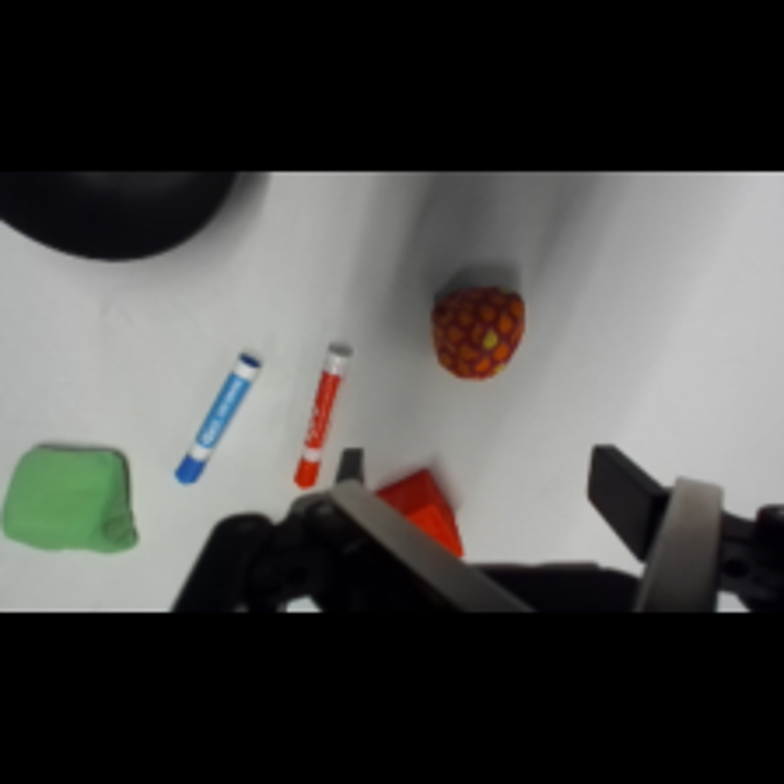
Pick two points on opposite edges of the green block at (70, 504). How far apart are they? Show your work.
Real size ≈ 8.0 cm
Edges: (70, 446), (70, 547)
Apparent size = 547 - 446 = 101 px
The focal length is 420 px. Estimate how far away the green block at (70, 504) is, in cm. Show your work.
Distance = focal length · real size / apparent size = 420 · 8.0 / 101 = 33.3 cm
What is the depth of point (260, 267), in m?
0.303
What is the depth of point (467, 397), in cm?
34.0
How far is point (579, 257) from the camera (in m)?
0.305
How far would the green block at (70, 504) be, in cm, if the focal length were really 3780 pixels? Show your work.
Distance = focal length · real size / apparent size = 3780 · 8.0 / 101 = 299.4 cm
